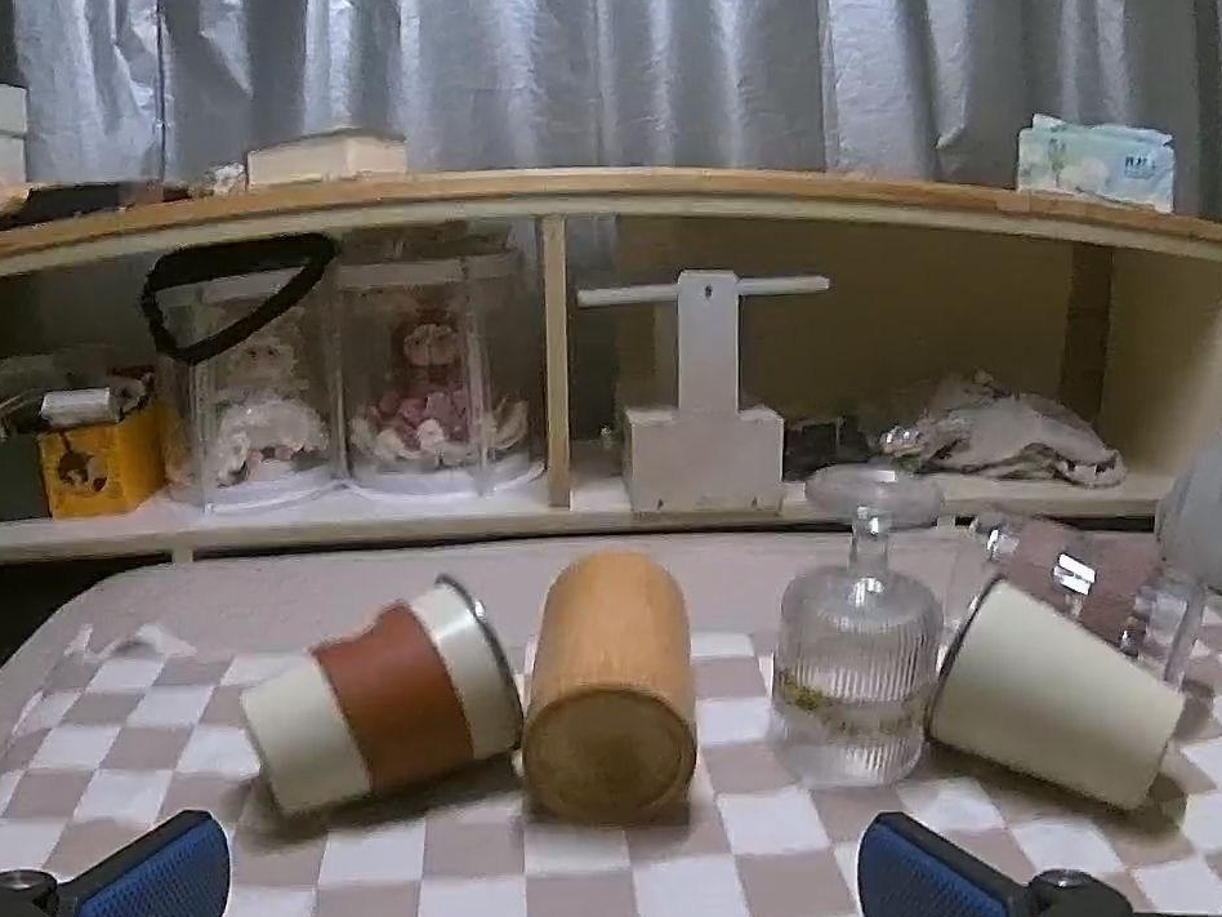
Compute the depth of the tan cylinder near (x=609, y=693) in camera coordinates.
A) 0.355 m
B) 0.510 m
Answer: A
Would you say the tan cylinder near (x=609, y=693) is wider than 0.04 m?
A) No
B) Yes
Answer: B
